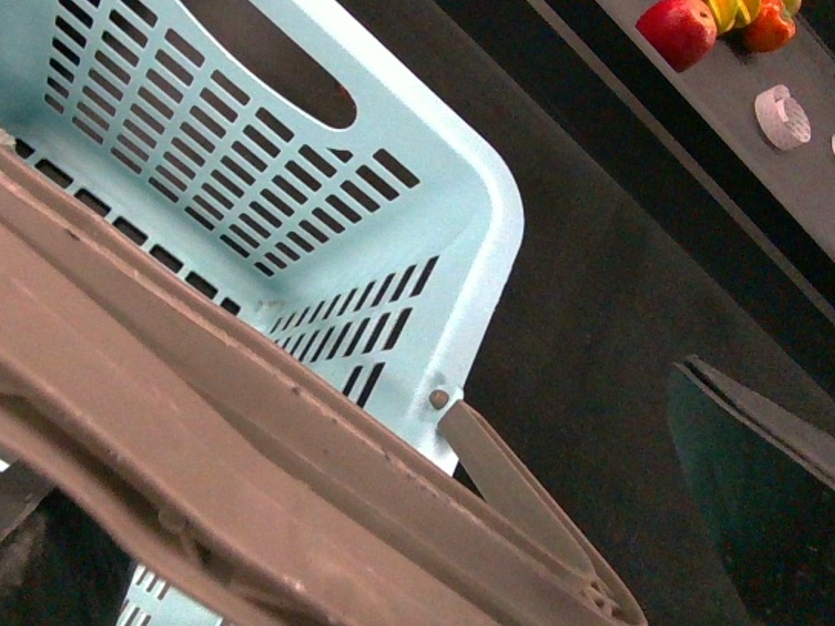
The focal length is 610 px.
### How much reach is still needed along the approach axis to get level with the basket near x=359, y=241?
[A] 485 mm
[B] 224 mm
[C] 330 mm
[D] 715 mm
B

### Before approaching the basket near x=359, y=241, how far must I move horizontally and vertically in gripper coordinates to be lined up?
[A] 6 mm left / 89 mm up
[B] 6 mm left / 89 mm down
B

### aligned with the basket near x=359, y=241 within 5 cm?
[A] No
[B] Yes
A

